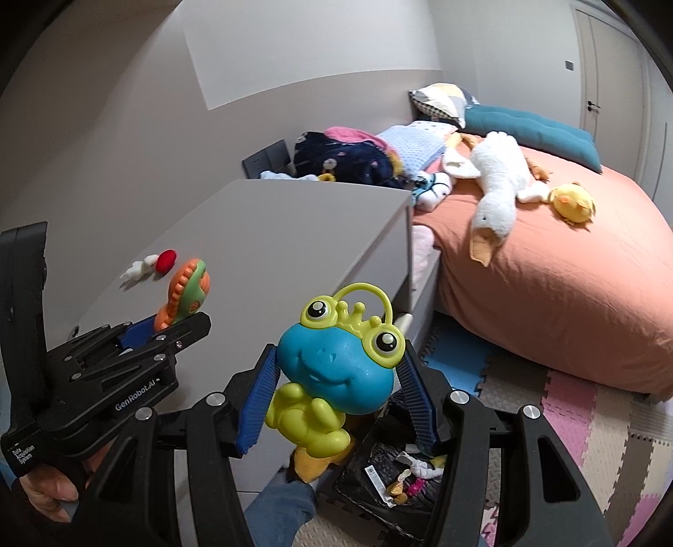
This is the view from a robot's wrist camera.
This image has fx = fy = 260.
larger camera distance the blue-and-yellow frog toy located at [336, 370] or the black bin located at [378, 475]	the black bin
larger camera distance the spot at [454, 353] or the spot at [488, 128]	the spot at [488, 128]
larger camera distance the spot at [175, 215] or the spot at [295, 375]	the spot at [175, 215]
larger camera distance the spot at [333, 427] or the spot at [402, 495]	the spot at [402, 495]
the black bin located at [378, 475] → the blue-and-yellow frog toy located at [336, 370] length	82.8 cm
